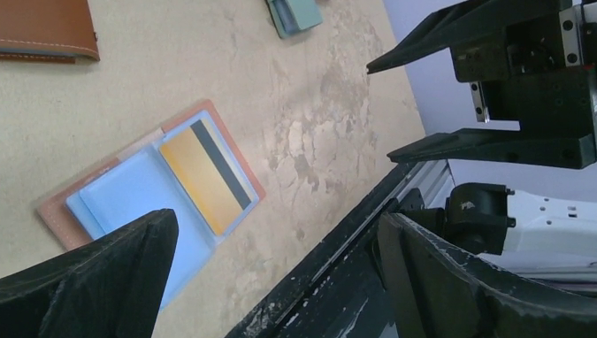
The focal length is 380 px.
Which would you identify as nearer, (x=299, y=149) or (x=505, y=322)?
(x=505, y=322)

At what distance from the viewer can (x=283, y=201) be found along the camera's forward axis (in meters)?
0.394

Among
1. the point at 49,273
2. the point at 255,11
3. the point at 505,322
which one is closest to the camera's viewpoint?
the point at 505,322

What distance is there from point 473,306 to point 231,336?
28.2 cm

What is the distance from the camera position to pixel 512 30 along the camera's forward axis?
0.785 feet

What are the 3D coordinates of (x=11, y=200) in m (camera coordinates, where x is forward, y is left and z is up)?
(0.214, 0.163, -0.018)

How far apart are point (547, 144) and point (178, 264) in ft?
0.849

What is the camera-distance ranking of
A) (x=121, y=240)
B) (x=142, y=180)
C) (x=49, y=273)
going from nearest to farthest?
(x=49, y=273), (x=121, y=240), (x=142, y=180)

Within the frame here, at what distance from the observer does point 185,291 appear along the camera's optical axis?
0.952 feet

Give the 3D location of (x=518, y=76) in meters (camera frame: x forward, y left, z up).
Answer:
(0.248, -0.144, 0.061)

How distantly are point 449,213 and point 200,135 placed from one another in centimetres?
34.9

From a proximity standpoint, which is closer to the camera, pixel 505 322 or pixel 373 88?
pixel 505 322

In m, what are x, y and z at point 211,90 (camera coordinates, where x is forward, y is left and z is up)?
(0.342, 0.078, 0.071)

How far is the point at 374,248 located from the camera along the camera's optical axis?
1.629 feet

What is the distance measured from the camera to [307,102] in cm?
45.5

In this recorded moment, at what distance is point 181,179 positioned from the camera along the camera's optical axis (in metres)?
0.291

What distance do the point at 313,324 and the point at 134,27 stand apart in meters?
0.319

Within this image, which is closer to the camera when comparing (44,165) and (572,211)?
(44,165)

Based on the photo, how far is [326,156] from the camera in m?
0.468

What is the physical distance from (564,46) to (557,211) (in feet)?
0.941

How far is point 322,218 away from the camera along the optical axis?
1.445ft

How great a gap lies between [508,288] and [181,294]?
257 mm

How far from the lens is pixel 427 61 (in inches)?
29.15
